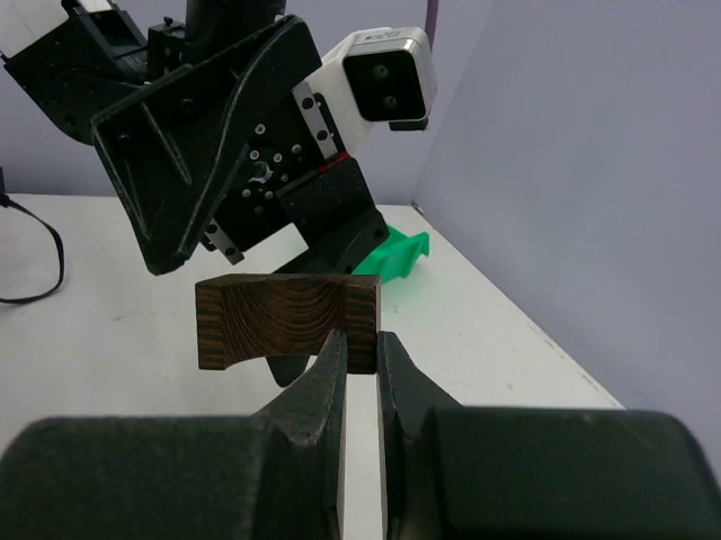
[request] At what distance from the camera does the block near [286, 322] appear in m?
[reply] 0.155 m
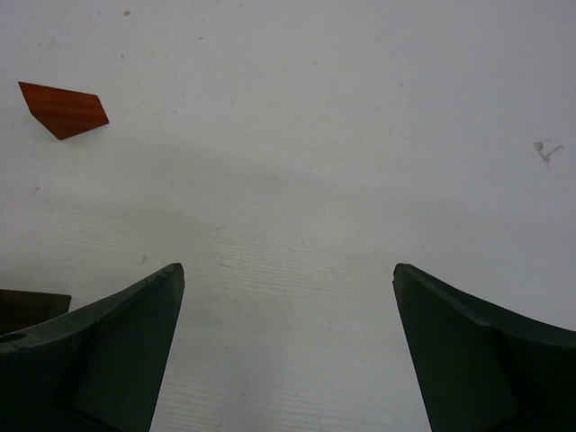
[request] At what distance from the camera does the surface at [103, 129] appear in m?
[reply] 0.292 m
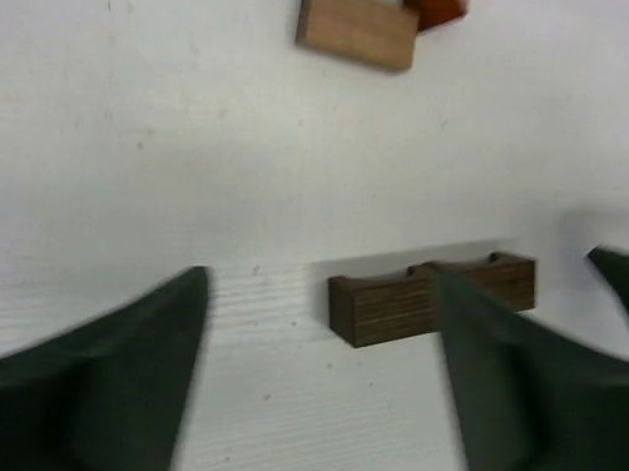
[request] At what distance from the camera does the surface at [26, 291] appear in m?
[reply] 0.210 m
